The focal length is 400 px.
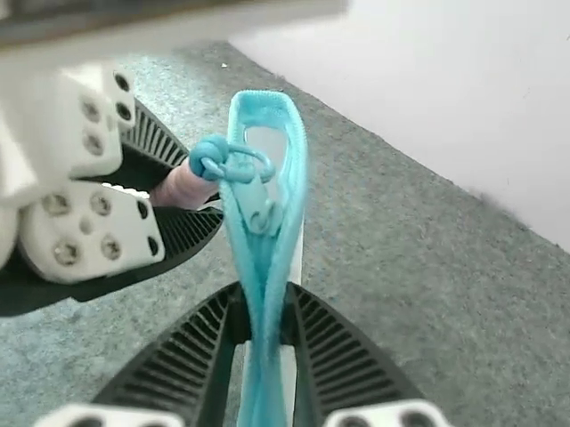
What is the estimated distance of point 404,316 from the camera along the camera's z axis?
0.331m

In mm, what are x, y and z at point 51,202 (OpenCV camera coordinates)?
(-48, -2, 80)

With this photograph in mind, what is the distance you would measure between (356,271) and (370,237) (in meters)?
0.042

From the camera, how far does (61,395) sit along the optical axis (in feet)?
0.896

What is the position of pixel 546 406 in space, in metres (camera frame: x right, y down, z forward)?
(0.187, 0.142, 0.295)

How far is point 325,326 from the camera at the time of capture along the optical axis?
10.7 centimetres

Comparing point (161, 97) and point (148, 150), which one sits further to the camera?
point (161, 97)

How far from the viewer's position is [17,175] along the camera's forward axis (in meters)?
0.070

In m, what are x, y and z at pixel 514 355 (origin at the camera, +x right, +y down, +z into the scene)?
(0.174, 0.111, 0.318)

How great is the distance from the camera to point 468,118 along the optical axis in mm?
415

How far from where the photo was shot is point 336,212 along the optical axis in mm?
400

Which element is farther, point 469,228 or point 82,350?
point 469,228

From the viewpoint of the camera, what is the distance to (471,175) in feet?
1.439

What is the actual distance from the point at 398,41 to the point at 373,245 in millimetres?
220

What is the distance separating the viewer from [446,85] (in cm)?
41.4

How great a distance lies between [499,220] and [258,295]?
0.358 metres

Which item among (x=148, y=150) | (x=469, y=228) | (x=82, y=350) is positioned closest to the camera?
(x=148, y=150)

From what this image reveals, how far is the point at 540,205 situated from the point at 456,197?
78 mm

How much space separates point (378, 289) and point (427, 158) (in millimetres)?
191

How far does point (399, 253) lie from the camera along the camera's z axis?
1.218 ft

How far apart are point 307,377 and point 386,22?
1.386 ft

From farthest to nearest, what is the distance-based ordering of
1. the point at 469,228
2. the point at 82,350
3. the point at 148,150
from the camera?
the point at 469,228 → the point at 82,350 → the point at 148,150
